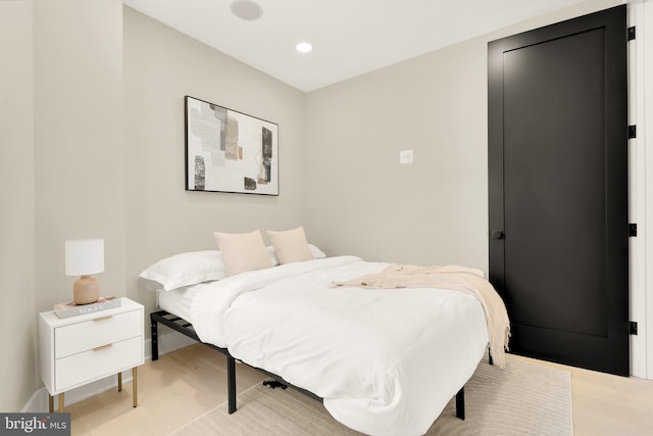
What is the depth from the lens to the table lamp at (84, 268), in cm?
177.5
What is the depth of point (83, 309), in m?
1.81
